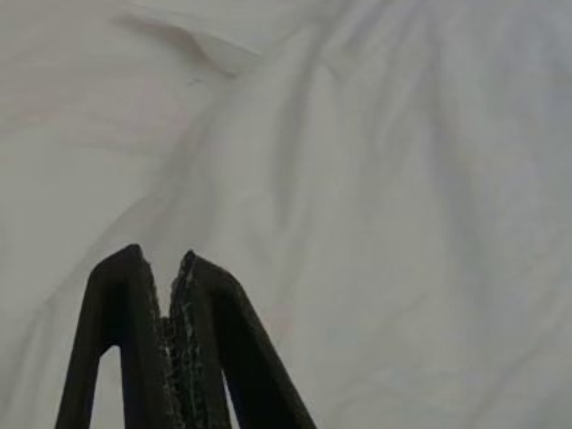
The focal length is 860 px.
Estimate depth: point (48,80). 53.4 centimetres
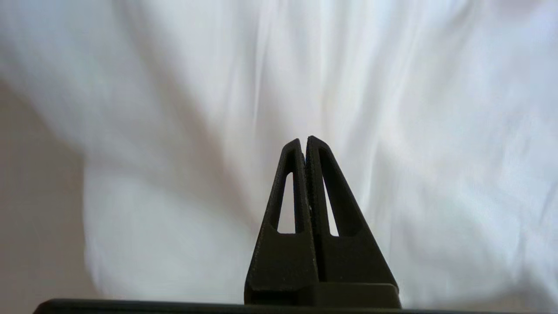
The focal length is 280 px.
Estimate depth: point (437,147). 22.7 centimetres
